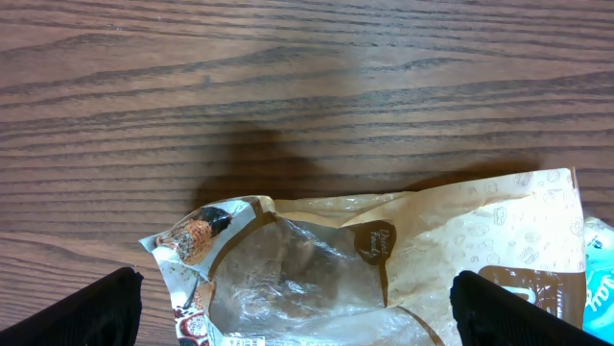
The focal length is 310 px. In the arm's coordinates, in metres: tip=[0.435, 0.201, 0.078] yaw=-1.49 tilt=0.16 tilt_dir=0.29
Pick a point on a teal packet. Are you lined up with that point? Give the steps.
Teal packet: pixel (598, 231)
Spot straight below the gripper: (308, 211)
Offset right in the image: about 0.131 m
Offset up in the image: about -0.004 m
Image right, in the arm's axes = (cos(yaw), sin(yaw)) = (cos(-1.49), sin(-1.49)) = (0.081, -0.997)
Image up, in the arm's axes = (-sin(yaw), cos(yaw)) = (0.997, 0.081)
Move = offset right * image right + offset up * image up = 0.131 * (0.081, -0.997) + (-0.004) * (0.997, 0.081) = (0.007, -0.131) m
Target = tip + move = (0.435, 0.201) + (0.007, -0.131) = (0.442, 0.070) m
Distance to move = sqrt(0.007^2 + (-0.131)^2) = 0.131 m
Lined up (within 0.02 m)? 0.131 >= 0.02, so no
